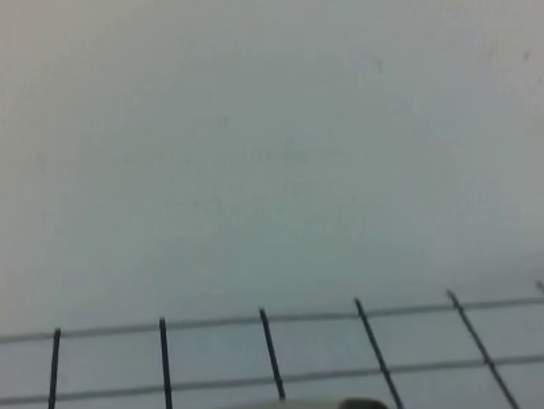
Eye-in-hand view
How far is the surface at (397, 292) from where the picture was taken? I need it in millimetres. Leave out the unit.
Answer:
426
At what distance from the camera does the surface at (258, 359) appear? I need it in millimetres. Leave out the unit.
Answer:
365
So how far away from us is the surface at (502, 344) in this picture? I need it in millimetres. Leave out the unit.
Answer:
383
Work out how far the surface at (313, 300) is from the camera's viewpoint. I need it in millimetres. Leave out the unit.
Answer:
411
